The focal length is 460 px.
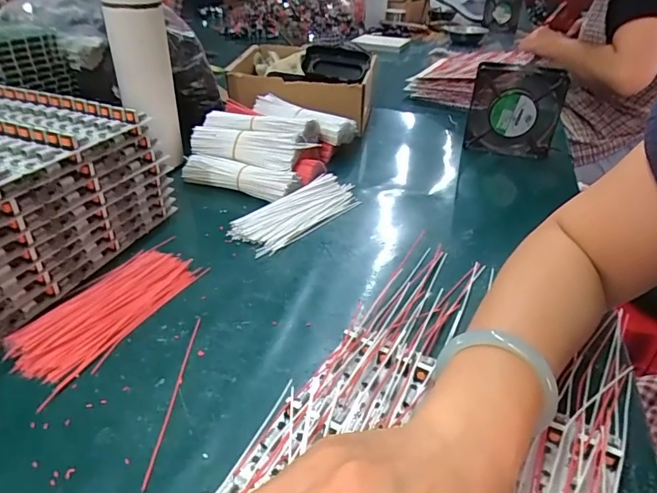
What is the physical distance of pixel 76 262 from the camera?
41.5cm

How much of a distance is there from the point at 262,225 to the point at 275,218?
1.9cm

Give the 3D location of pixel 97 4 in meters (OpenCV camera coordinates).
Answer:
(-0.280, -0.293, 0.559)

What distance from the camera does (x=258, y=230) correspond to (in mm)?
485

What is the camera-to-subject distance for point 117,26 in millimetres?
528

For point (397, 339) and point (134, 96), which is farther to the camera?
point (134, 96)

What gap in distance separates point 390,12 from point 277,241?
1.268m

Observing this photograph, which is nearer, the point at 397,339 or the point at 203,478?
the point at 203,478

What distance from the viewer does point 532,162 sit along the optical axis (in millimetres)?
683

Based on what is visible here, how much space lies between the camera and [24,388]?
0.315 m

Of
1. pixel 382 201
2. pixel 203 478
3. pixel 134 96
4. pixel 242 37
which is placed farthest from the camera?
pixel 242 37

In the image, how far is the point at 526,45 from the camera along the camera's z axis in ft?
3.531

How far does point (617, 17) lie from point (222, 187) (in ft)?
2.933

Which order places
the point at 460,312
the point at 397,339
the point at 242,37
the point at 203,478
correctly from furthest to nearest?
1. the point at 242,37
2. the point at 460,312
3. the point at 397,339
4. the point at 203,478

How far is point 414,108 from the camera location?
0.833m

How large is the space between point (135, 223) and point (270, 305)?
0.605 feet

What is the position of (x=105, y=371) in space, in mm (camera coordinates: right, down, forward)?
(-160, 89, 331)

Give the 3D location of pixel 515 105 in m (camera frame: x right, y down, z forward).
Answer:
(0.257, -0.194, 0.634)

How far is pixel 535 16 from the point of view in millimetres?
2489

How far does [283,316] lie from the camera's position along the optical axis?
38.9cm

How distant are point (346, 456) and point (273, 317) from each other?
0.202 metres

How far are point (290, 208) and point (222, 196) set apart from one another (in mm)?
104

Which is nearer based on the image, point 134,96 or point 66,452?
point 66,452
